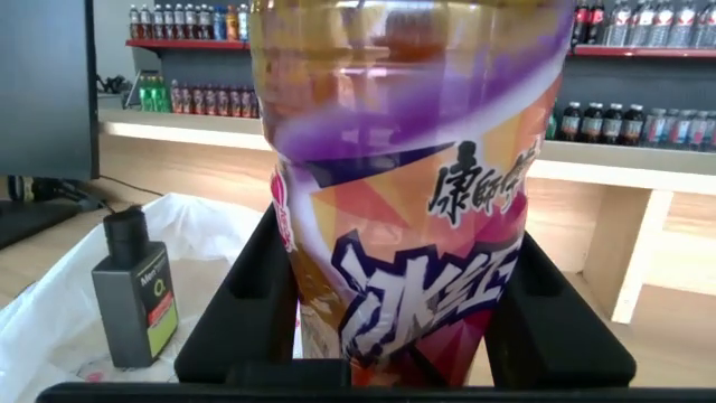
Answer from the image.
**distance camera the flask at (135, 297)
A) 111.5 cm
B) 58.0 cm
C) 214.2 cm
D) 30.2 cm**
D

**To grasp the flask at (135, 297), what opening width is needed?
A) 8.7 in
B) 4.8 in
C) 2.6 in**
C

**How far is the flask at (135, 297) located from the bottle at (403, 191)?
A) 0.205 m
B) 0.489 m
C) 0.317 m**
C

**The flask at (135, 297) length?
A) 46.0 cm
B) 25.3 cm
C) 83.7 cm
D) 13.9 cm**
D

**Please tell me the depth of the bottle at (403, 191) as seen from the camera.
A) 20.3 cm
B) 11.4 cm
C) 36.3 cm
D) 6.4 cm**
D

